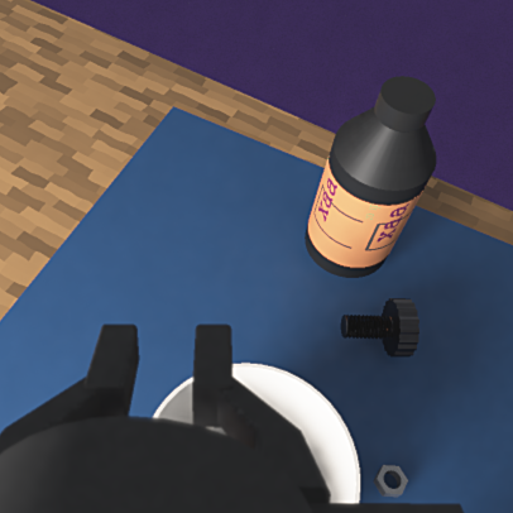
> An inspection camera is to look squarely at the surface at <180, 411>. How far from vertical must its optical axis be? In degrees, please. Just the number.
87
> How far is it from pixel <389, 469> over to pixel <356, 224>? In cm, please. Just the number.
15.0
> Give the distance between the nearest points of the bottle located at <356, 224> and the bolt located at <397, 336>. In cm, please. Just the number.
3.1
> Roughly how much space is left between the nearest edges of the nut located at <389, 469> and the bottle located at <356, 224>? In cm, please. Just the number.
13.4
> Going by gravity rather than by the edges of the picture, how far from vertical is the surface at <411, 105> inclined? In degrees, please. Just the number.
90
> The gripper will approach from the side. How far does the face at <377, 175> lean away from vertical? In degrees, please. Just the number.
33
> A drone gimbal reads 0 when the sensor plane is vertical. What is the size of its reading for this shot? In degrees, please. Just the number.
57
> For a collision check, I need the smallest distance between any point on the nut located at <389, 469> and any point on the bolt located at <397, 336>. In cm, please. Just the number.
6.8
